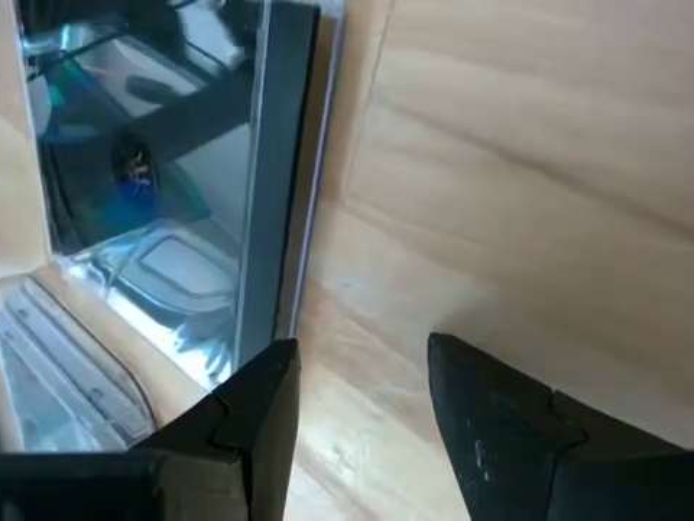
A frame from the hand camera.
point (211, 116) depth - 123 millimeters
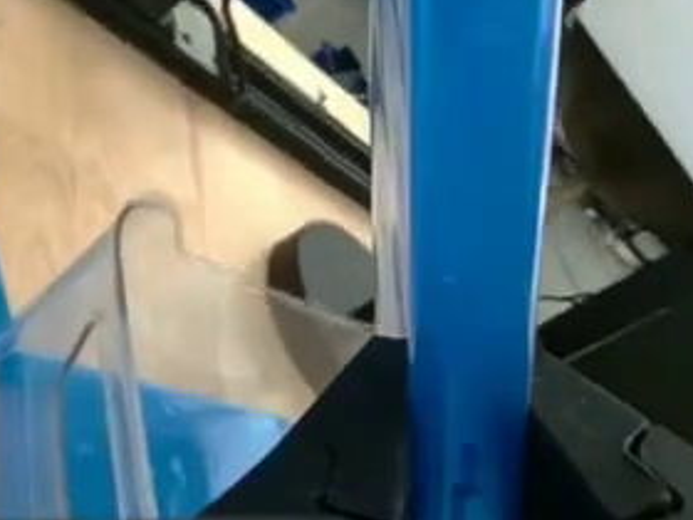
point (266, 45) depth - 742 millimeters
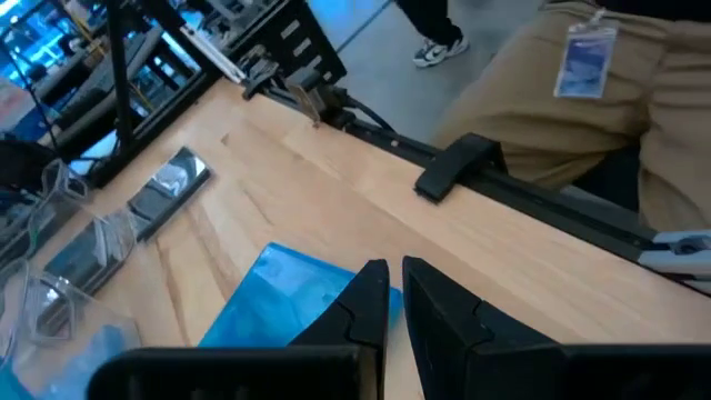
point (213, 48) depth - 635 millimeters
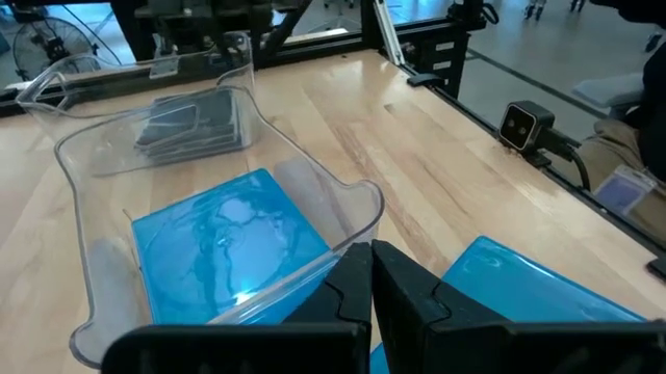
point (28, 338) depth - 255 millimeters
